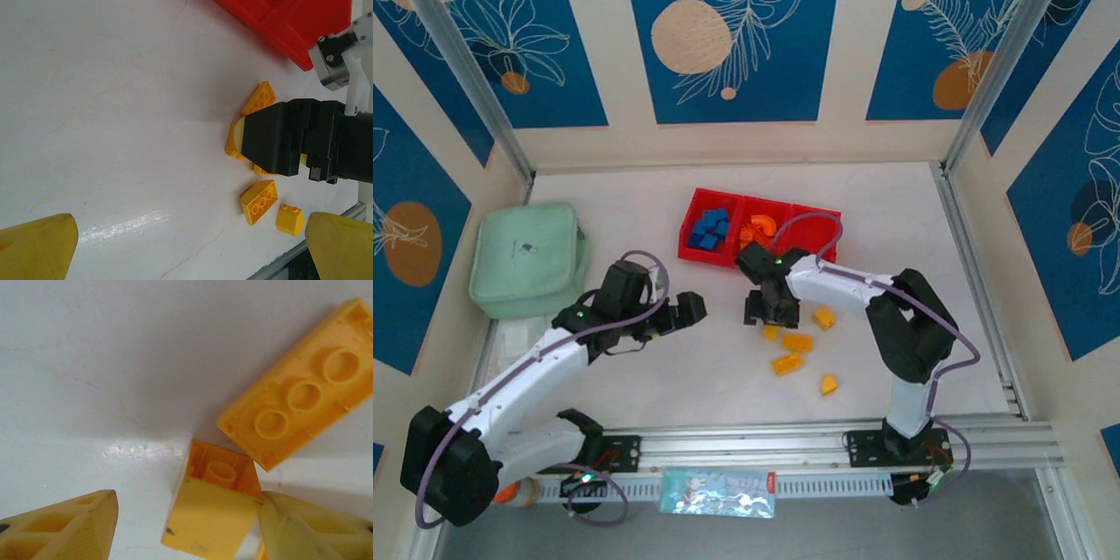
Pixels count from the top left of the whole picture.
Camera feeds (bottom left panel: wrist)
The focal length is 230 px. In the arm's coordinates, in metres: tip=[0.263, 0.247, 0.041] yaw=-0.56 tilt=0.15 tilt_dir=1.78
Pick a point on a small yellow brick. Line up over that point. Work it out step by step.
Small yellow brick: pixel (213, 511)
Going straight down, the gripper lands at: (188, 501)
Offset right in the picture ≈ 0.009 m
Offset up in the picture ≈ 0.000 m
Picture right, in the arm's axes = (cos(yaw), sin(yaw)) = (cos(-0.56), sin(-0.56)) = (0.847, -0.531)
Picture up, in the arm's axes = (-sin(yaw), cos(yaw)) = (0.531, 0.847)
Move = offset right · picture right + offset up · picture up = 0.009 · (0.847, -0.531) + 0.000 · (0.531, 0.847) = (0.008, -0.005) m
Target = tip + move = (0.263, 0.247) + (0.008, -0.005) = (0.271, 0.242) m
Distance to move = √(0.008² + (-0.005)²) = 0.009 m
Lined up already (within 0.02 m)? 0.009 < 0.02, so yes
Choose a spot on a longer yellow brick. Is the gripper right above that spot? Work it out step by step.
Longer yellow brick: pixel (297, 402)
Going straight down, the gripper lands at: (188, 501)
Offset right in the picture ≈ 0.040 m
Offset up in the picture ≈ 0.039 m
Picture right, in the arm's axes = (cos(yaw), sin(yaw)) = (cos(-0.56), sin(-0.56)) = (0.847, -0.531)
Picture up, in the arm's axes = (-sin(yaw), cos(yaw)) = (0.531, 0.847)
Move = offset right · picture right + offset up · picture up = 0.040 · (0.847, -0.531) + 0.039 · (0.531, 0.847) = (0.055, 0.012) m
Target = tip + move = (0.263, 0.247) + (0.055, 0.012) = (0.318, 0.259) m
Distance to move = √(0.055² + 0.012²) = 0.056 m
Lined up (within 0.02 m)? 0.056 ≥ 0.02, so no
